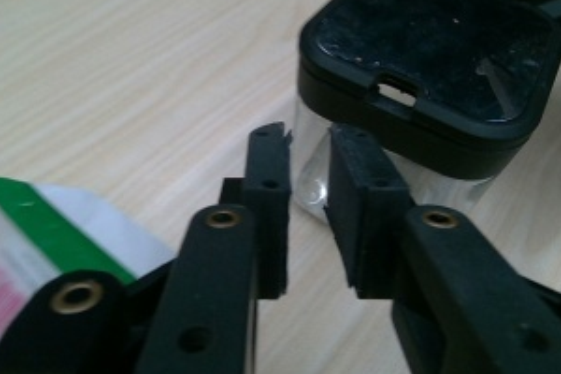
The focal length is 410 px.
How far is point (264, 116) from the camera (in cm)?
22.4
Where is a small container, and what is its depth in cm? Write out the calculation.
Location: (431, 57)
Endpoints: (300, 92), (550, 82)
Size in pixels = sqrt((550 - 300)**2 + (92 - 82)**2) = 250 px
True size ~ 7.5 cm
Distance = focal length * true size / size in pixels = 410 * 7.5 / 250 = 12.3 cm
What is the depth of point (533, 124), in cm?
11.2
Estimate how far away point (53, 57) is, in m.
0.248
